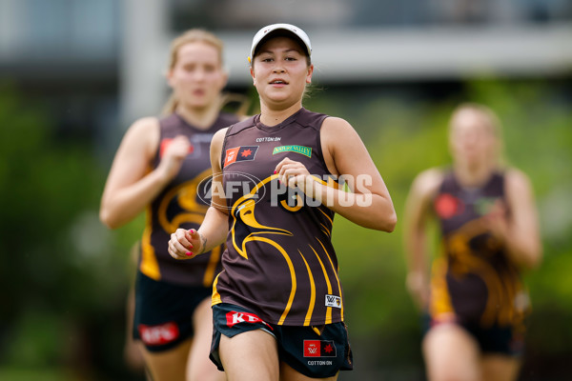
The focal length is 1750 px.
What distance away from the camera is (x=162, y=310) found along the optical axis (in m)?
10.7

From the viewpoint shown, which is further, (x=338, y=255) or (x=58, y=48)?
(x=58, y=48)

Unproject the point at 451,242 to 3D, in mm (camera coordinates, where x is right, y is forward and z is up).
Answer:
(1326, 14039, -417)

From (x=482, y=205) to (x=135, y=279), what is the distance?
3.76m

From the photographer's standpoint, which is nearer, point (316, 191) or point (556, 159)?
point (316, 191)

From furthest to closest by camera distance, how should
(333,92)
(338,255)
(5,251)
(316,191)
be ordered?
1. (333,92)
2. (5,251)
3. (338,255)
4. (316,191)

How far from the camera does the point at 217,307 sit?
776 cm

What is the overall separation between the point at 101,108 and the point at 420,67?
1169 cm

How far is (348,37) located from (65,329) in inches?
925

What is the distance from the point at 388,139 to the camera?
95.0 feet

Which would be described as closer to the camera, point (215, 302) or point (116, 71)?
point (215, 302)

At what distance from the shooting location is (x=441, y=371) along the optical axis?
43.7ft

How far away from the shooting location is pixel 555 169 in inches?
1067

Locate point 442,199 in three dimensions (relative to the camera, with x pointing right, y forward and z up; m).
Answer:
(1.29, 14.44, -0.07)

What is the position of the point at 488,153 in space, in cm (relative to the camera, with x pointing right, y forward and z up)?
(167, 1443, 30)

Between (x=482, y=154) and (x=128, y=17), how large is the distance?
139ft

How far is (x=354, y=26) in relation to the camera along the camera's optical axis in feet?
180

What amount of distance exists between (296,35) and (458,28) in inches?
1859

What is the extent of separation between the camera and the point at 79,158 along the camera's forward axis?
34.0 m

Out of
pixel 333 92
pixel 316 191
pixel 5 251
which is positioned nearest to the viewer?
pixel 316 191

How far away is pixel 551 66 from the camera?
49.6m

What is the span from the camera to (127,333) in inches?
1229

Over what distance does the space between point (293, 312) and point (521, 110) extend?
21229mm
